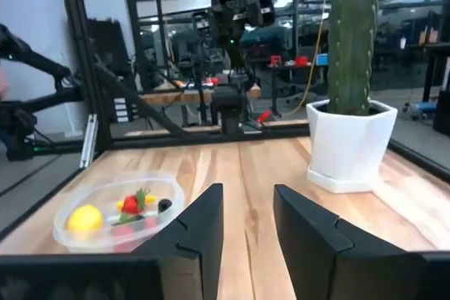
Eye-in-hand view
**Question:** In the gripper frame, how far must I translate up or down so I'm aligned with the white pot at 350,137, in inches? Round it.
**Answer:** Shift 3 in down.

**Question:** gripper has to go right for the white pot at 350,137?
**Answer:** yes

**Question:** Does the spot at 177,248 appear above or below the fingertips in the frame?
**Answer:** In the frame, the spot at 177,248 is below the fingertips.

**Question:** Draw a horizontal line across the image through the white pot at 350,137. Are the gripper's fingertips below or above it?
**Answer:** In the image, the gripper's fingertips are below the white pot at 350,137.

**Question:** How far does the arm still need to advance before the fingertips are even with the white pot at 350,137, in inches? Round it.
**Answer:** About 12 in along the axis.

